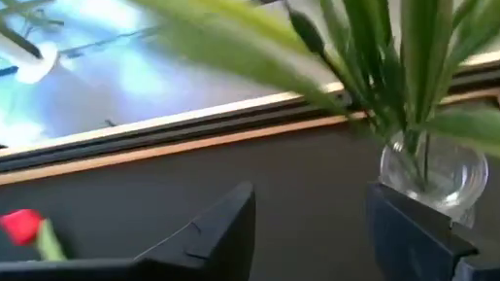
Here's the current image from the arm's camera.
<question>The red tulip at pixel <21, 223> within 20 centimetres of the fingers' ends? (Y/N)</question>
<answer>N</answer>
